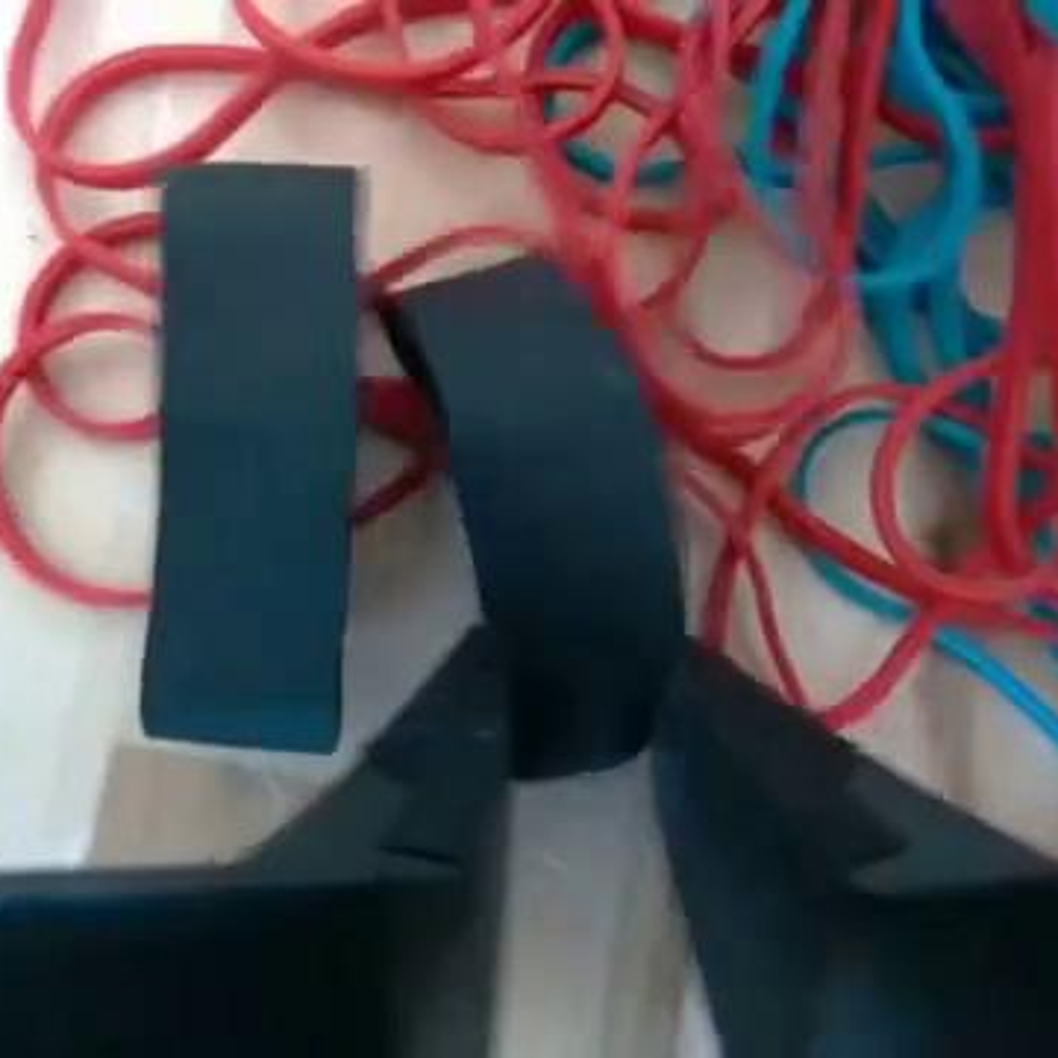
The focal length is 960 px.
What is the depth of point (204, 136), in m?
0.112
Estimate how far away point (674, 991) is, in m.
0.107
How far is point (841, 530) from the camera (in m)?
0.113
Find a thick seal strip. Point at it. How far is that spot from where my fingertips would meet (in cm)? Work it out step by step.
Where the fingertips would meet: pixel (588, 687), depth: about 10.9 cm
Thick seal strip: pixel (257, 415), depth: about 8.7 cm
Forward = object depth - fingertip depth = 8.7 - 10.9 = -2.2 cm
Right of the fingertips: about -3.2 cm
Down from the fingertips: about -2.8 cm
Distance = sqrt(forward^2 + right^2 + down^2) = sqrt((-2.2)^2 + (-3.2)^2 + (-2.8)^2) = 4.8 cm
